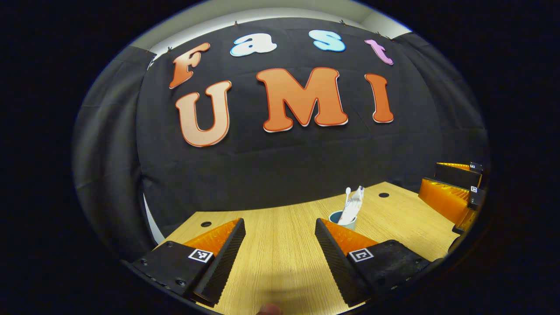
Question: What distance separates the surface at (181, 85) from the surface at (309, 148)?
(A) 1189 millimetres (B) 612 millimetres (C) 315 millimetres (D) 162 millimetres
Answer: (B) 612 millimetres

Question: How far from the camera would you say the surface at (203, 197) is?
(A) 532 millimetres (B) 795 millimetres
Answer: (A) 532 millimetres

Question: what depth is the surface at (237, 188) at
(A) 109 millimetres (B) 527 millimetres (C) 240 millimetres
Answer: (B) 527 millimetres

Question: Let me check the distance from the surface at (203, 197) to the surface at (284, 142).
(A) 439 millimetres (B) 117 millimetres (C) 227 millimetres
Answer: (A) 439 millimetres

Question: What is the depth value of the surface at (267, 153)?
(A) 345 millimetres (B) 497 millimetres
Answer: (B) 497 millimetres

